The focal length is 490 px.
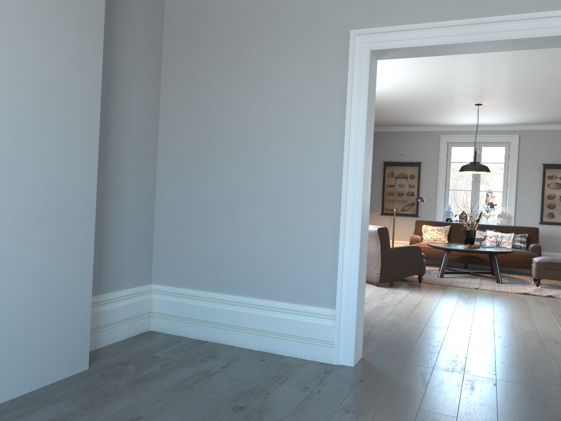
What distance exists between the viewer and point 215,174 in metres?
3.62

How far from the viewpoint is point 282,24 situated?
3.42m

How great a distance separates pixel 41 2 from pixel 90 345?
210cm

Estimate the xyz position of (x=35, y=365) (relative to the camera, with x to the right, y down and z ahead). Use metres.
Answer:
(-1.29, 0.83, 2.55)

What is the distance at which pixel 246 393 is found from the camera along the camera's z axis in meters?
2.65

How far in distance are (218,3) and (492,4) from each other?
6.25 ft

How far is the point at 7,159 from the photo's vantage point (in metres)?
2.35

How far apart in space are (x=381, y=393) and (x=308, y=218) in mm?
1196

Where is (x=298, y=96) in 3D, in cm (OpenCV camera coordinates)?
(13, -77, 336)

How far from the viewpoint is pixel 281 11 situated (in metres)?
3.42

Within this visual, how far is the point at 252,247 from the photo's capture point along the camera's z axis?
11.5ft

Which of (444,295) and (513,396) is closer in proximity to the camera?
(513,396)

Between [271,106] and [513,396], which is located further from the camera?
[271,106]

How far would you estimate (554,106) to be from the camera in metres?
7.54

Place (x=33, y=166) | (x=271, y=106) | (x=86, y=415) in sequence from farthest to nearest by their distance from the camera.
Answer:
1. (x=271, y=106)
2. (x=33, y=166)
3. (x=86, y=415)

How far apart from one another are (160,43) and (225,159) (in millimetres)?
1094

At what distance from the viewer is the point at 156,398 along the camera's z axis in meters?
2.53

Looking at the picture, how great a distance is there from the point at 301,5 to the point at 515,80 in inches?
158

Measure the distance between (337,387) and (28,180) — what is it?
6.63ft

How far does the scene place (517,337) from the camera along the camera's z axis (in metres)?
4.14

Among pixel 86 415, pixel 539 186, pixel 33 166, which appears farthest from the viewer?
pixel 539 186

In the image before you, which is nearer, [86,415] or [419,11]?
[86,415]

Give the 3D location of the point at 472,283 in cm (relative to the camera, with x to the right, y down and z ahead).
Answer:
(276, 110, 700)
